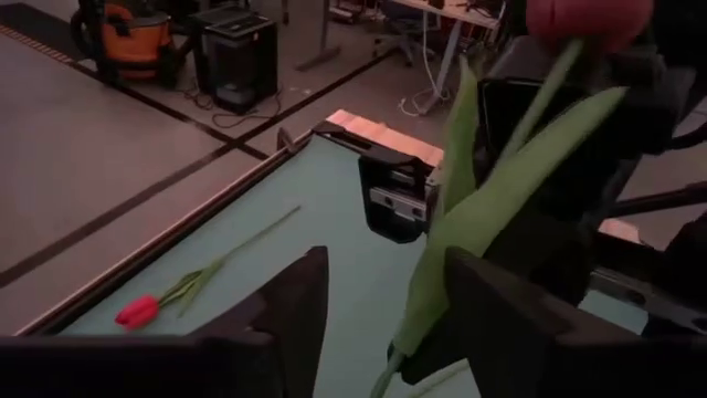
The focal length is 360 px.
Where does the green stem near x=556, y=77 sit relative to the end effector, in its frame, along all three axes? Roughly is fine. -> Right by 0.06 m, then up by 0.05 m, then forward by 0.04 m.
